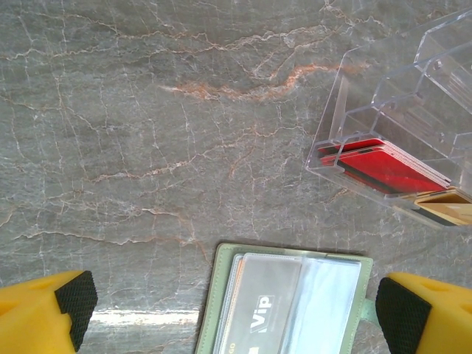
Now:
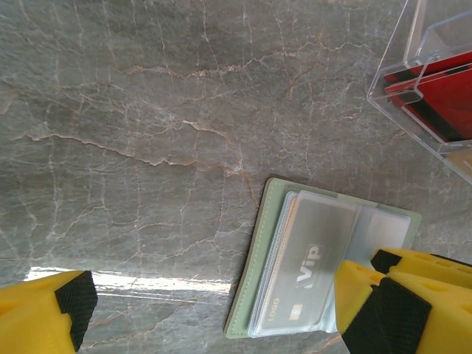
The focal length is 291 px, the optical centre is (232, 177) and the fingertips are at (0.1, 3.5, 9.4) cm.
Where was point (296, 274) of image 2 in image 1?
[249, 322]
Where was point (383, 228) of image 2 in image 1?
[333, 275]
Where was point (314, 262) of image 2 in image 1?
[266, 310]
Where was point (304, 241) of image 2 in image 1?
[254, 293]
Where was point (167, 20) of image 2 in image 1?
[125, 139]
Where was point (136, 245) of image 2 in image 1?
[110, 306]
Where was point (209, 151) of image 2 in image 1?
[166, 229]
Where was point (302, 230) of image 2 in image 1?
[251, 284]
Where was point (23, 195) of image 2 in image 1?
[21, 278]
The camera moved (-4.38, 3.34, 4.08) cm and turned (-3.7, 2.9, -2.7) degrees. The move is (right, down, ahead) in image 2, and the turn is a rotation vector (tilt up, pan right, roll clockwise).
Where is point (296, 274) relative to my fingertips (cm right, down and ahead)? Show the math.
Same point in image 1: (249, 322)
Lens distortion: small
With the camera's turn undone = (249, 322) rotated by (3.7, -2.9, 2.7) degrees = (228, 299)
Shift in x = 228 - 296 = -68 px
Pixels from centre = 228 - 232 = -4 px
Depth = (focal length · move right - pixels from centre · move ahead) / shift = (291 · (-4.38) - (-4) · 4.08) / (-68) = (-1274.58 - (-16.32)) / (-68) = -1258.26 / (-68) = 18.5 cm
Right of the camera = (x - centre x) · depth / focal length = (296 - 232) · 18.5 / 291 = 4.1 cm
Down from the camera = (y - centre y) · depth / focal length = (274 - 177) · 18.5 / 291 = 6.2 cm
From the fingertips = (right, down, depth) - fingertips = (4.1, 6.2, 18.5) - (0.1, 3.5, 9.4) = (4.0, 2.7, 9.1) cm
Between the fingers? no
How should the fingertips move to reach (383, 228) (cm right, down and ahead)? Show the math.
Same point in image 1: (333, 275)
Lens distortion: small
With the camera's turn undone = (333, 275) rotated by (3.7, -2.9, 2.7) degrees = (311, 257)
Shift in x = 311 - 383 = -72 px
Pixels from centre = 311 - 232 = 79 px
Depth = (focal length · move right - pixels from centre · move ahead) / shift = (291 · (-4.38) - 79 · 4.08) / (-72) = (-1274.58 - 322.32) / (-72) = -1596.9 / (-72) = 22.2 cm
Right of the camera = (x - centre x) · depth / focal length = (383 - 232) · 22.2 / 291 = 11.5 cm
Down from the camera = (y - centre y) · depth / focal length = (228 - 177) · 22.2 / 291 = 3.9 cm
From the fingertips = (right, down, depth) - fingertips = (11.5, 3.9, 22.2) - (0.1, 3.5, 9.4) = (11.4, 0.4, 12.8) cm
Between the fingers? no
